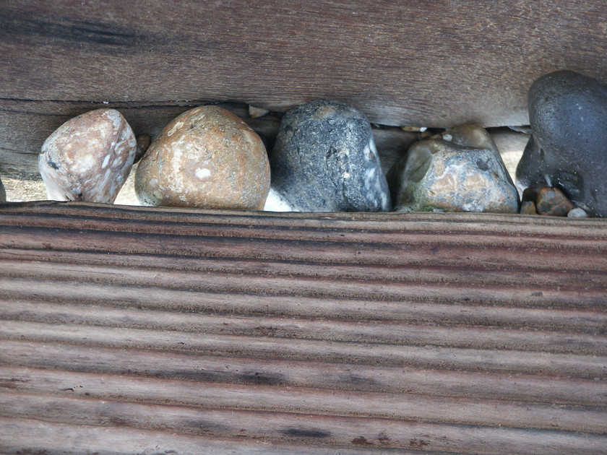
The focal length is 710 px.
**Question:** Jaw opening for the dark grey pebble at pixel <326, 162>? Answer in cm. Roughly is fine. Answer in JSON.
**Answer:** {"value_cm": 5}

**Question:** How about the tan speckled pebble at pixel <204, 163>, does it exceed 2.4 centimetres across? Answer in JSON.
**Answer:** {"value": true}

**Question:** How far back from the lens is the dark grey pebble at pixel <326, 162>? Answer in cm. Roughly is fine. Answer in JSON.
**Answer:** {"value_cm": 31}

